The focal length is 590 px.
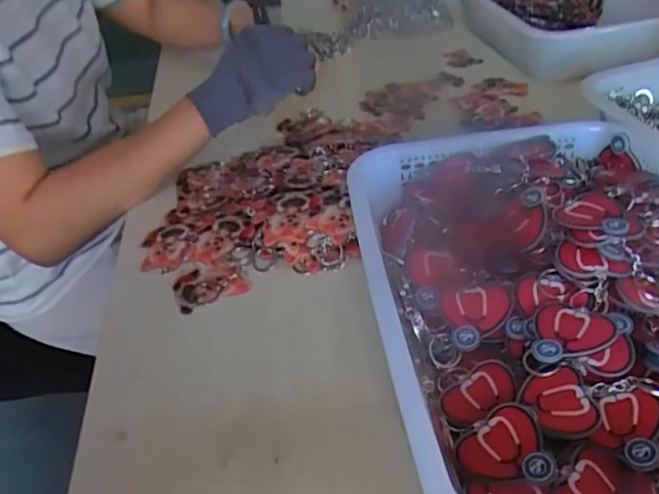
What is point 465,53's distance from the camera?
0.879 meters

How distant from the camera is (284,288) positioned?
508mm

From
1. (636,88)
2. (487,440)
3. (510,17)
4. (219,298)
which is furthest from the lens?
(510,17)

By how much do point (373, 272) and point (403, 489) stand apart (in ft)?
0.570

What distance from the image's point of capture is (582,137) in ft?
1.709

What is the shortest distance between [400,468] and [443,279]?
14.3cm

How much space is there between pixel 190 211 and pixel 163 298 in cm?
11.5

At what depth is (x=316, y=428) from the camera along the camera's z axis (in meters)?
0.393

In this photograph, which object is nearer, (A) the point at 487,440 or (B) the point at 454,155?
(A) the point at 487,440

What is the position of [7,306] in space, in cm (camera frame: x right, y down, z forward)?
(-43.4, 8.1, 82.2)

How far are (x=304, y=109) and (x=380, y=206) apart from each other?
0.972 ft

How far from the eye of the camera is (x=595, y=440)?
332 millimetres

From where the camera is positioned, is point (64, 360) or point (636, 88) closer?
point (636, 88)

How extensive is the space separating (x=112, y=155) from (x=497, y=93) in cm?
46.9

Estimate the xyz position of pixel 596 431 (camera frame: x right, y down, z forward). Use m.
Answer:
(0.155, 0.107, 0.333)

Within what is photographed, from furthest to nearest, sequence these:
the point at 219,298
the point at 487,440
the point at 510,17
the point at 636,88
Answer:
the point at 510,17 → the point at 636,88 → the point at 219,298 → the point at 487,440

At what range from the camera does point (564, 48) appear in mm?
731

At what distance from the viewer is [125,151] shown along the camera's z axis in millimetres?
640

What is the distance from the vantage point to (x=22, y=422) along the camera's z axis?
0.851 meters

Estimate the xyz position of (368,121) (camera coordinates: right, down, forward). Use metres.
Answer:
(0.049, -0.156, 0.730)

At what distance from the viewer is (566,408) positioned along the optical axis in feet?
1.144

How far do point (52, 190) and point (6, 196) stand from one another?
0.138 feet

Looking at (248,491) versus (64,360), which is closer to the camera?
(248,491)
